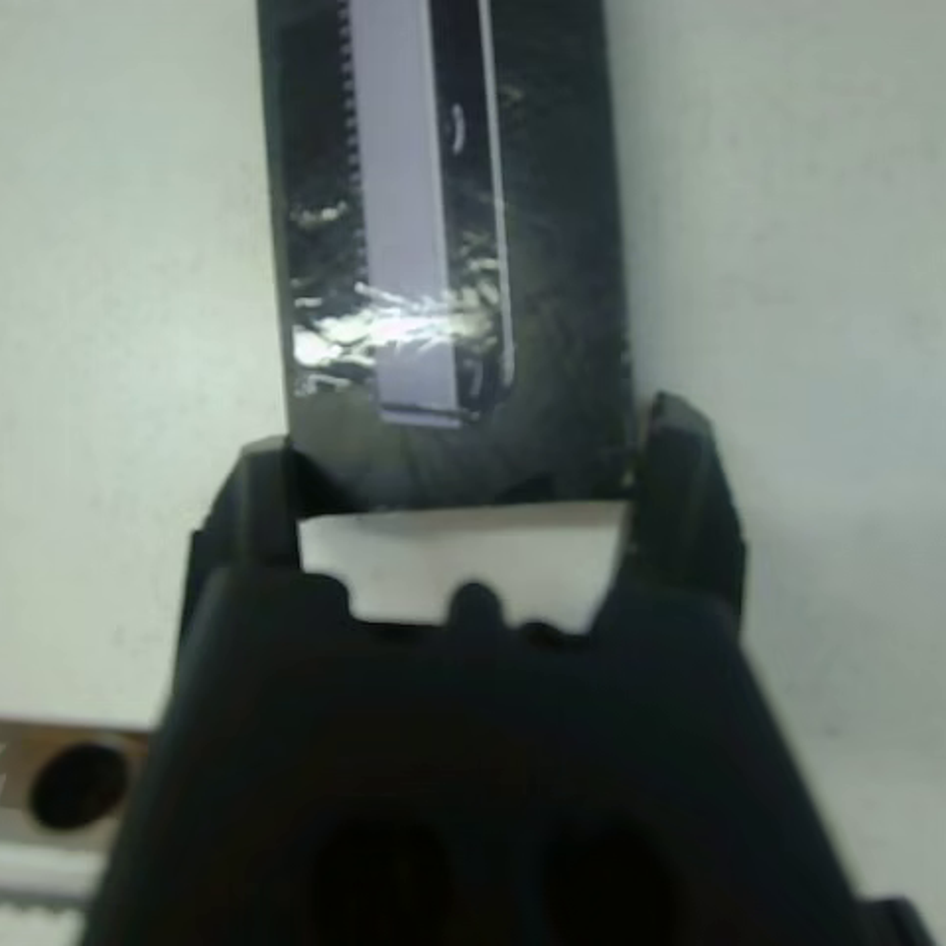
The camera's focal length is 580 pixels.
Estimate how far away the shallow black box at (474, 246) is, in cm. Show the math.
Actual size ≈ 5.9 cm
Opposite edges: (278, 261), (620, 235)
Apparent size = √((620 − 278)² + (261 − 235)²) = 343 px
Depth = focal length × actual size ÷ apparent size = 580 × 5.9 ÷ 343 = 10.0 cm
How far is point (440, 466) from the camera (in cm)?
10.0
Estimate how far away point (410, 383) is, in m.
0.100
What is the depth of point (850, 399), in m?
0.119
